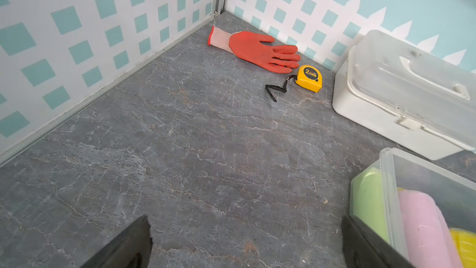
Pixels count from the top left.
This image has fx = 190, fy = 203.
**In an image editor, if I drag the yellow roll at (470,243) horizontally until it overlaps the gripper, which direction, left or right, do I drag?**
left

**Assuming x increases rightward, does the storage box at (429,105) have a larger x-coordinate than the image's centre pixel?**
yes

